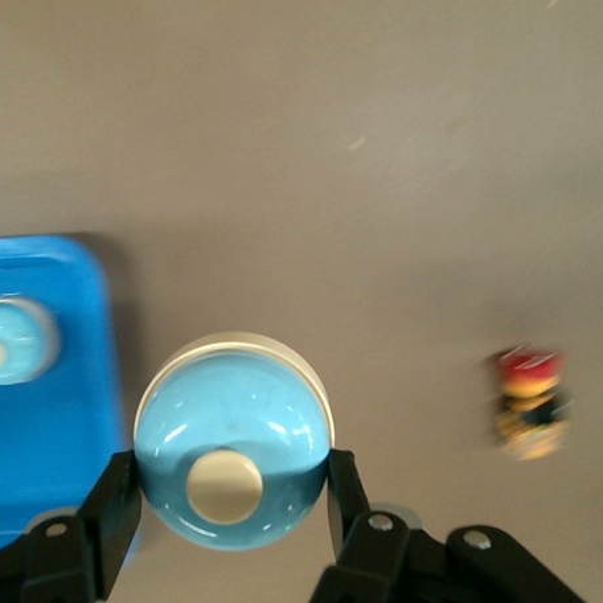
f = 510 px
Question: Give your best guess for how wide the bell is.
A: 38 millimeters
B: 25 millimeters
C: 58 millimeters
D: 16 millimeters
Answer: C

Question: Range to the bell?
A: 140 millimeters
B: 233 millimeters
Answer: A

